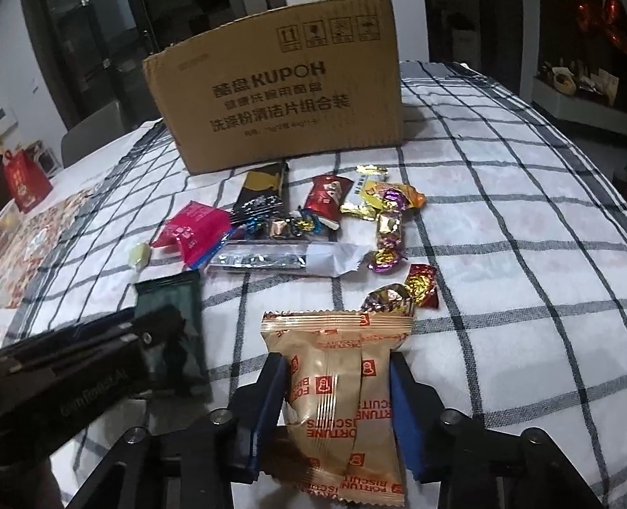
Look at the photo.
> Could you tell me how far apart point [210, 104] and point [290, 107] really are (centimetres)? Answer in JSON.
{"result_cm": 7.8}
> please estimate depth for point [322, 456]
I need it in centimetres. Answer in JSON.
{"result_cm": 8.9}
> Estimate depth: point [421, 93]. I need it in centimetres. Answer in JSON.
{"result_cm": 38.7}
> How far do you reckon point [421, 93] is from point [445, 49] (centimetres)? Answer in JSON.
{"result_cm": 321.5}
